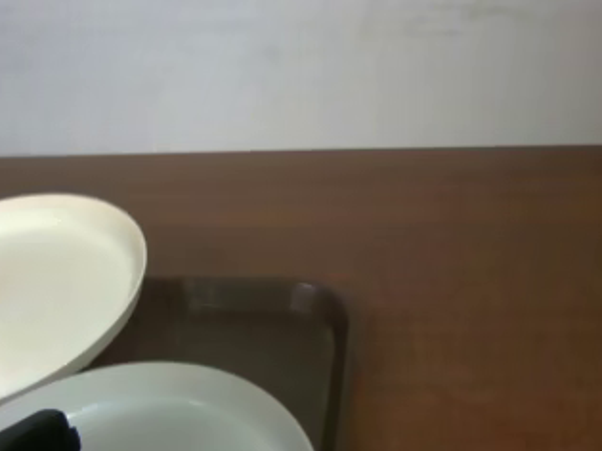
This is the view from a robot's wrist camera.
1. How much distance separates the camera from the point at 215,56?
~590 mm
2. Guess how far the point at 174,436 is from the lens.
~316 mm
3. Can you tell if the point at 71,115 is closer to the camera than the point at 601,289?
no
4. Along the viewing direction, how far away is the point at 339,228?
~491 mm
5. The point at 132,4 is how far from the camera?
~574 mm
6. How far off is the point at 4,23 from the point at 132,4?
~122 mm
